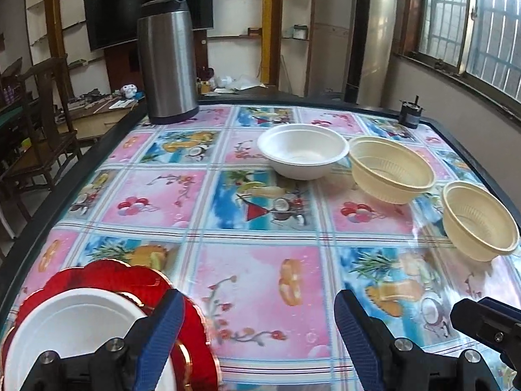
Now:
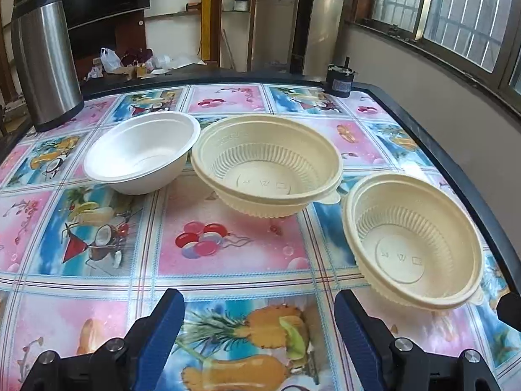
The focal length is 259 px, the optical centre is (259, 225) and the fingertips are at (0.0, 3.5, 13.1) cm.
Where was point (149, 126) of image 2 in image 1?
[297, 133]
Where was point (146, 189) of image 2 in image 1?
[311, 176]
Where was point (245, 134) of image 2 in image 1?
[368, 149]
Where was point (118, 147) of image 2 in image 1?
[275, 144]
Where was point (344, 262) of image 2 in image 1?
[439, 233]
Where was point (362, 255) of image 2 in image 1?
[459, 224]
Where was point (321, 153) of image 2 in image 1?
[418, 167]
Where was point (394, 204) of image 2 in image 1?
[463, 203]
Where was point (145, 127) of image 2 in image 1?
[294, 133]
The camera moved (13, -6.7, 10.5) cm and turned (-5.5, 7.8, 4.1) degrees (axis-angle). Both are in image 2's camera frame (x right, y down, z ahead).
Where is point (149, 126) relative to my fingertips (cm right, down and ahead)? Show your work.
Match in image 1: (297, 133)
Lens distortion: too large to triangulate
Depth: about 28.0 cm
Right of the camera: about -13.5 cm
Down from the camera: about -12.0 cm
Offset = (right, down, depth) - fingertips = (-13.5, -12.0, 28.0) - (0.0, 3.5, 13.1) = (-13.5, -15.5, 14.9) cm
Between the fingers? no
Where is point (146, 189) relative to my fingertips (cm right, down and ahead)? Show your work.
Match in image 1: (311, 176)
Lens distortion: too large to triangulate
Depth: about 23.6 cm
Right of the camera: about -11.1 cm
Down from the camera: about -3.5 cm
Offset = (right, down, depth) - fingertips = (-11.1, -3.5, 23.6) - (0.0, 3.5, 13.1) = (-11.1, -7.0, 10.5) cm
Between the fingers? no
